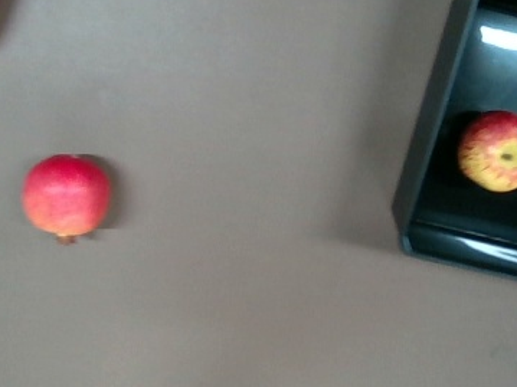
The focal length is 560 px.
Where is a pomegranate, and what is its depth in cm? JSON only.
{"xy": [68, 196], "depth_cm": 51.0}
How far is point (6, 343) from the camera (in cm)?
62.7
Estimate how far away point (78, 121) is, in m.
0.55
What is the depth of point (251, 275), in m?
0.60
